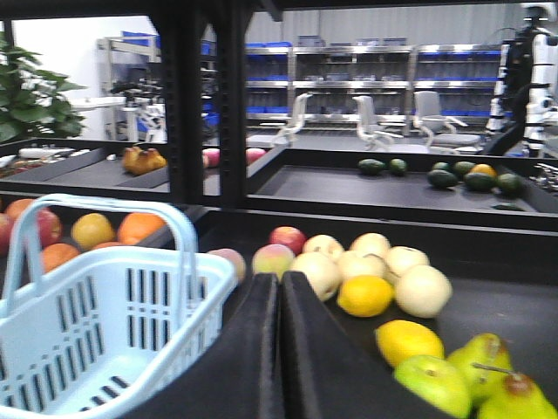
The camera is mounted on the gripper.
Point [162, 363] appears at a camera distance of 0.337m.
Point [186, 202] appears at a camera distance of 1.046m.
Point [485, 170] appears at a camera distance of 1.405m.
